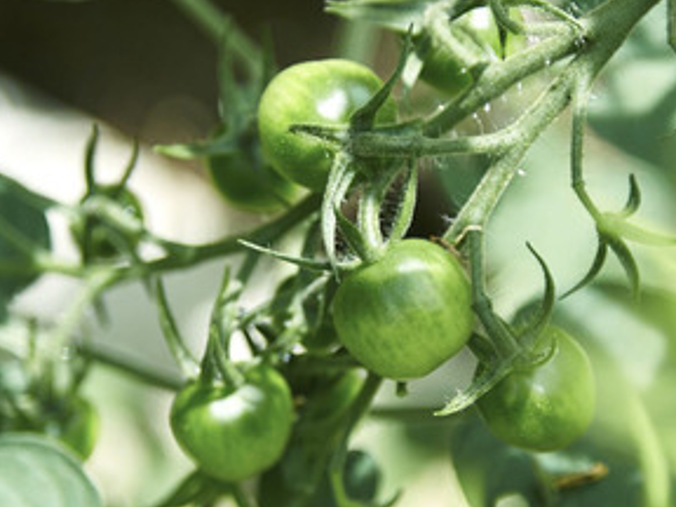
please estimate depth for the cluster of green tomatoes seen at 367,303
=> About 28 cm
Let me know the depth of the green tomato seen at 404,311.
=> About 28 cm
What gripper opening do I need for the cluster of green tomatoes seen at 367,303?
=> About 6 cm
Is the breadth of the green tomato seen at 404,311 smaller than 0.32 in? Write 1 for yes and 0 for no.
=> 0
